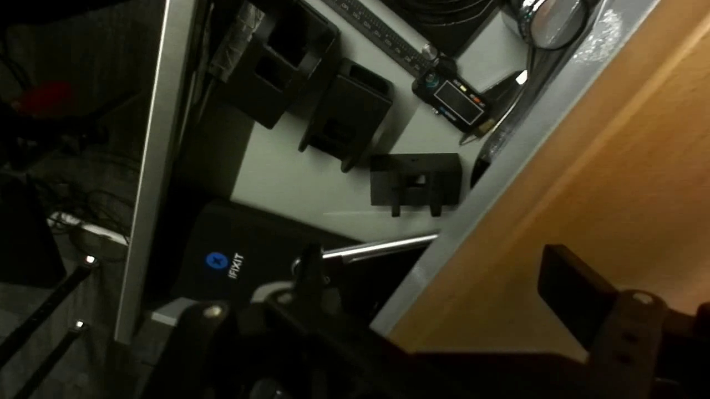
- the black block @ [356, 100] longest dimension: 7.1 centimeters
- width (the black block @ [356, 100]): 4.6 centimeters
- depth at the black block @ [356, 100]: 29.1 centimeters
